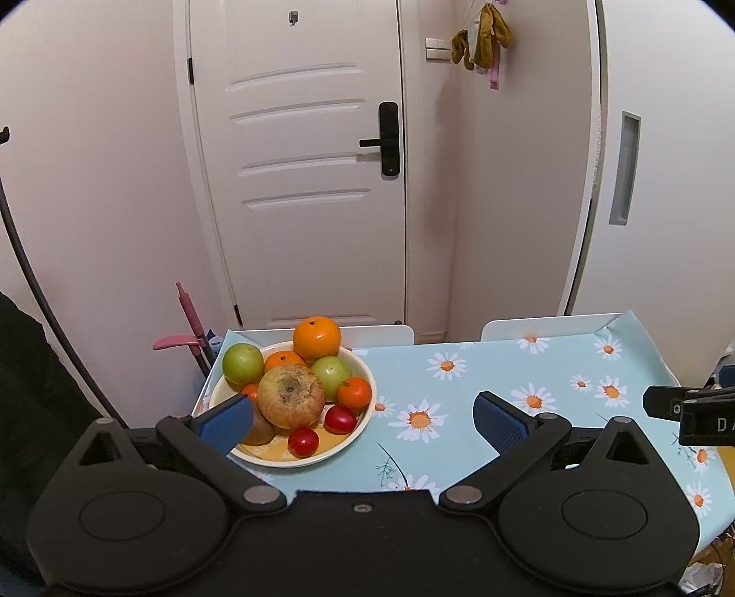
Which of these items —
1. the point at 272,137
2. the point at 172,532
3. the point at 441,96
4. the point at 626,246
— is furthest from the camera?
the point at 272,137

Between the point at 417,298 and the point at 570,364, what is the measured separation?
103.8cm

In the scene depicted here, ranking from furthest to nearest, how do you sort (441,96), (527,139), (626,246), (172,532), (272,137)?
(272,137) → (441,96) → (527,139) → (626,246) → (172,532)

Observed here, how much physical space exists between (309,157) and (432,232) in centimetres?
54.4

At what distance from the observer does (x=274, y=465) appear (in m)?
0.31

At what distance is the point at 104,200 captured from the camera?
2.181 feet

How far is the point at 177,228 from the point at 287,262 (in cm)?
46.9

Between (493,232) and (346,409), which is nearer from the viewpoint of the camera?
(346,409)

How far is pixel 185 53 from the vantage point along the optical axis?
0.84m

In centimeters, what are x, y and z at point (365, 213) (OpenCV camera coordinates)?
(1.0, -39.5, 124.5)

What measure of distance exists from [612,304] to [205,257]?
1.39 m

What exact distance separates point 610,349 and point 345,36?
118.1cm

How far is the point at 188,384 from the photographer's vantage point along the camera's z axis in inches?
44.31

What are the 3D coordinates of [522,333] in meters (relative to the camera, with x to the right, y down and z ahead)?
(0.243, 0.023, 0.484)

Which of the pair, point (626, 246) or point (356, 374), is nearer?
point (356, 374)

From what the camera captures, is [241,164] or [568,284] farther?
[241,164]

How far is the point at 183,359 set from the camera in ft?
3.63

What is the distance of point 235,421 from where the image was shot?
126 mm

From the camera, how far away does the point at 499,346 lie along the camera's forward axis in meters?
0.48

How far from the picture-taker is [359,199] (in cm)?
121.3

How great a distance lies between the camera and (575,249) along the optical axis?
48.3cm

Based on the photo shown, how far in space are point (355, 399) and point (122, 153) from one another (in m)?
0.93

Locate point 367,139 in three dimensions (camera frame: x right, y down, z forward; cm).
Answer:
(1.4, -61.3, 106.3)
